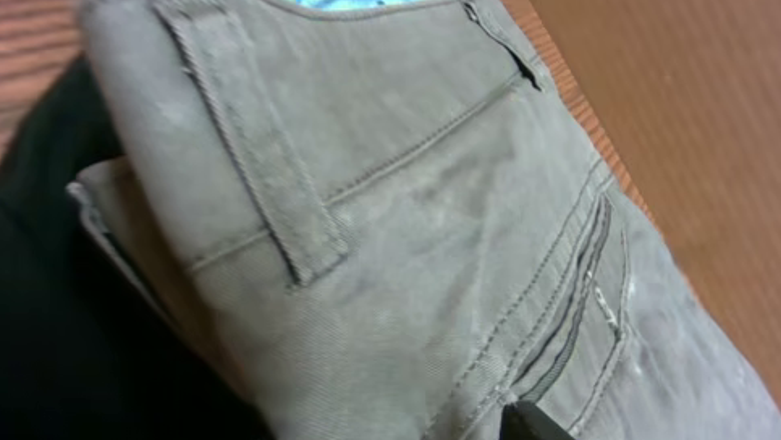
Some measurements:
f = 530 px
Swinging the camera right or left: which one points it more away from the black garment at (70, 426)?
right
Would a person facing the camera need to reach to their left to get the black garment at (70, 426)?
no
